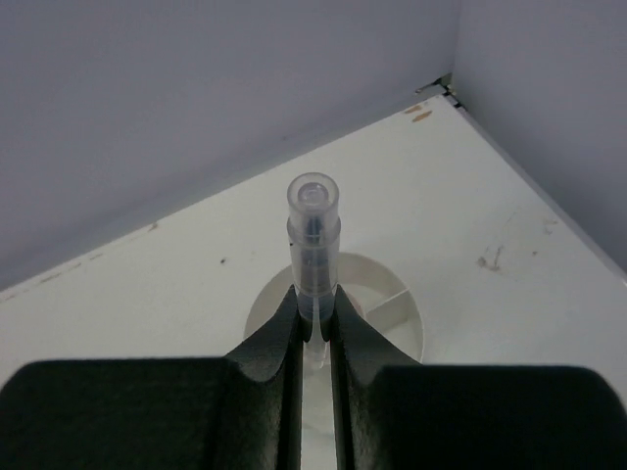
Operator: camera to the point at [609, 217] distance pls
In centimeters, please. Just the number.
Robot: 40.9
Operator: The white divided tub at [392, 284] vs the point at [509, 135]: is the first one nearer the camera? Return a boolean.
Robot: true
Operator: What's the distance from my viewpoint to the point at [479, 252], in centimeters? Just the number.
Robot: 42.0
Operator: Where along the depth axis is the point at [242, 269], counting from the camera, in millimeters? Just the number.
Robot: 464
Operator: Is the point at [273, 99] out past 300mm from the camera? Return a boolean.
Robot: true
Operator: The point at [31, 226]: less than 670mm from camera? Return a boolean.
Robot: true
